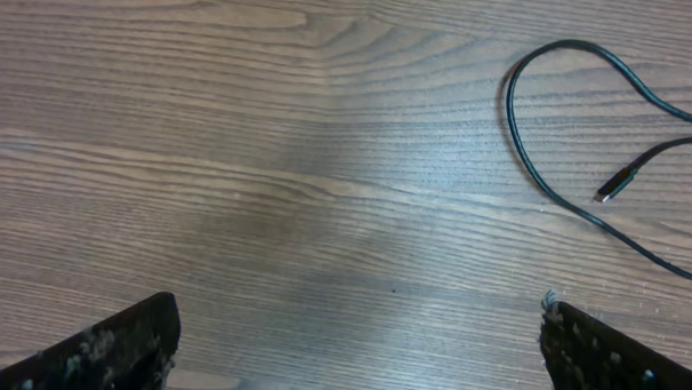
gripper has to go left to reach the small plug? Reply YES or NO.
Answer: NO
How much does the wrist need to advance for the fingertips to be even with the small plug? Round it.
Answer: 18 centimetres
